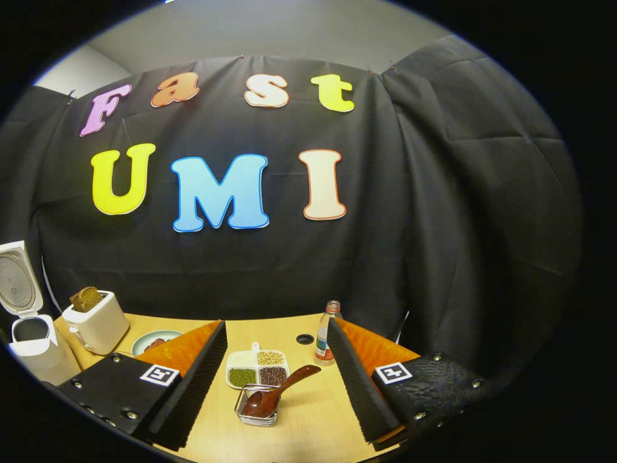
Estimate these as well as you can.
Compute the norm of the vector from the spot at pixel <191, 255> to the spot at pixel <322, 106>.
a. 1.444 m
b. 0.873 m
b. 0.873 m
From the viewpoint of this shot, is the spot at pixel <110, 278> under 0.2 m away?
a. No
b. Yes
a. No
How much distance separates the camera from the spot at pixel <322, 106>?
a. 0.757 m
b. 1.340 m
a. 0.757 m
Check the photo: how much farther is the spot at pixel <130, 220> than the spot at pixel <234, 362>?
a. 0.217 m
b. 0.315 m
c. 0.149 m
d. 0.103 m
c. 0.149 m
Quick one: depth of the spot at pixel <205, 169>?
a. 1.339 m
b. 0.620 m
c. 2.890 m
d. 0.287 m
b. 0.620 m
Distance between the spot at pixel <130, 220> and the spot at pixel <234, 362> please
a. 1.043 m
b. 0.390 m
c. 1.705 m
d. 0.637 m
d. 0.637 m
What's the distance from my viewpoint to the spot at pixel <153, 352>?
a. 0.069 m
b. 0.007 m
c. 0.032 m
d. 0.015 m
a. 0.069 m
